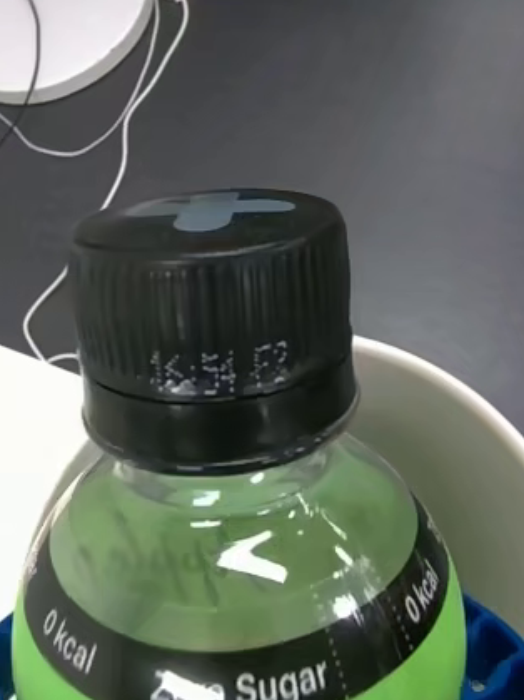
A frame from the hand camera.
The distance between the camera and the surface at (434, 244) comes out to 4 ft.
The distance between the camera and the surface at (272, 54) comes out to 5 ft.
The distance between the camera and the surface at (231, 37) comes out to 5 ft.
The distance between the camera and the surface at (367, 229) comes out to 4 ft.
The distance between the camera and the surface at (44, 171) comes out to 5 ft.
The distance between the camera and the surface at (389, 27) comes out to 5 ft.
